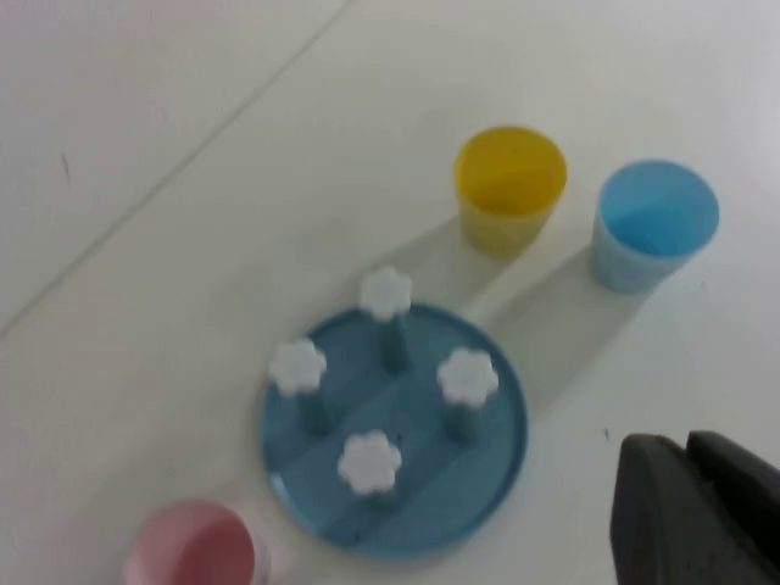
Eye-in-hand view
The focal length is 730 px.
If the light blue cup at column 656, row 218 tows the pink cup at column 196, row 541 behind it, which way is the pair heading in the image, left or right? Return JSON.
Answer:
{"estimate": "right"}
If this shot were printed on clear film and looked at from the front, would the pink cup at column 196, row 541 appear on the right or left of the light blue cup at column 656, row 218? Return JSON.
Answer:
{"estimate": "left"}
